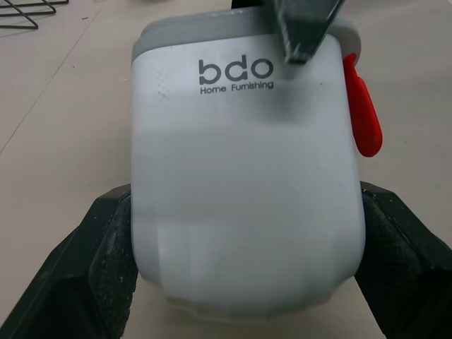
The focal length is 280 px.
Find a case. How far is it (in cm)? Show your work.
Location: (244, 177)
Edge pixels: (131, 165), (355, 159)
Span in the image = √((355 − 131)² + (165 − 159)²) = 224 px
Real span ≈ 5.7 cm
Depth = focal length × real span ÷ span in the image = 280 × 5.7 ÷ 224 = 7.1 cm
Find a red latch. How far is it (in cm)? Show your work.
Location: (364, 116)
Edge pixels: (346, 56), (373, 155)
Span in the image = √((373 − 346)² + (155 − 56)²) = 103 px
Real span ≈ 3.2 cm
Depth = focal length × real span ÷ span in the image = 280 × 3.2 ÷ 103 = 8.7 cm
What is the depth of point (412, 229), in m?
0.062
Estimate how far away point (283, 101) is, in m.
0.070
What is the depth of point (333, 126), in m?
0.070
